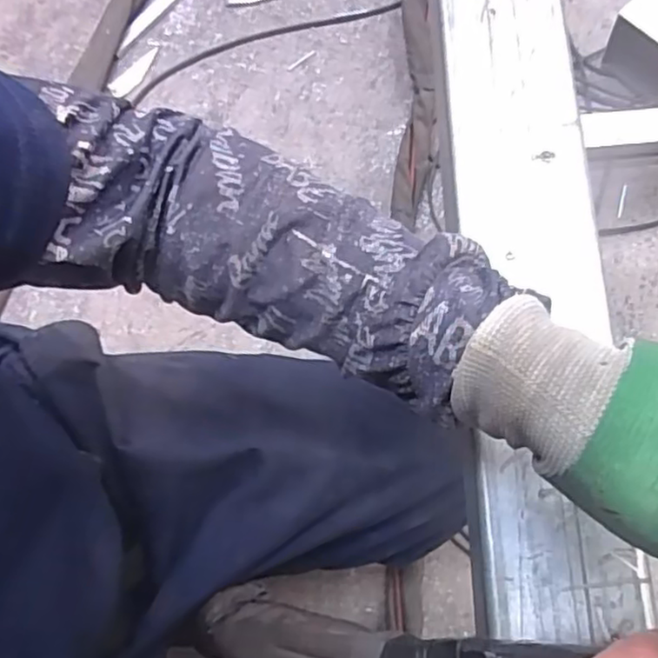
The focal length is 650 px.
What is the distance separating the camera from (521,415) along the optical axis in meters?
0.220

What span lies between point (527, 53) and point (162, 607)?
44.2cm

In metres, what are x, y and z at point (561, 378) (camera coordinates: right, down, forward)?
(0.079, 0.016, 0.212)

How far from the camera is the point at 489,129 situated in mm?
390

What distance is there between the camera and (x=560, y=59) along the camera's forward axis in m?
0.402

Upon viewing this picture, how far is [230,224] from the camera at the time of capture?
0.952 feet

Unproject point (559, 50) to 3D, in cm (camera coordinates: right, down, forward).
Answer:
(15.2, -18.3, 40.2)

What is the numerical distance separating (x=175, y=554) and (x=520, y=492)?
0.262 m

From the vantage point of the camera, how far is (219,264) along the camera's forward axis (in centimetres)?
29.8

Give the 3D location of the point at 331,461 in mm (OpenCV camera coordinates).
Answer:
(6, 99, 510)

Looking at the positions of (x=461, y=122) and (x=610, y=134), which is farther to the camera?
(x=610, y=134)

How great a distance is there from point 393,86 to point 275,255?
29.50 inches

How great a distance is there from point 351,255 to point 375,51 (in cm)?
79.6

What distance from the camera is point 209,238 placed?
11.63 inches

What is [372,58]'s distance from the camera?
958 mm

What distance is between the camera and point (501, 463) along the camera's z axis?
0.339 metres

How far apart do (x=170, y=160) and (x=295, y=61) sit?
29.88 inches

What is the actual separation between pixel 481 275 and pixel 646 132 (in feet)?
2.494

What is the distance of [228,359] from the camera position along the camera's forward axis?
22.39 inches

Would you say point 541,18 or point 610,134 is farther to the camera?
point 610,134
